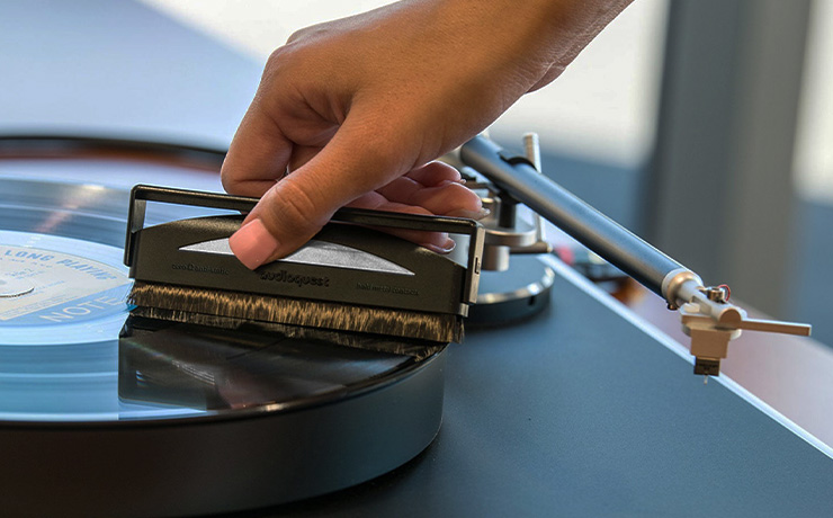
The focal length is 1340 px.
the record brush max extent - 10.5 centimetres.
distance from camera to the record brush - 39.9 centimetres.
the brush handle at x=340, y=215 maximum length - 10.8 centimetres.
length of the brush bristles at x=296, y=311 - 9.9 centimetres.
Euclidean the brush handle at x=340, y=215–the record brush at x=304, y=279 - 2.5 centimetres.
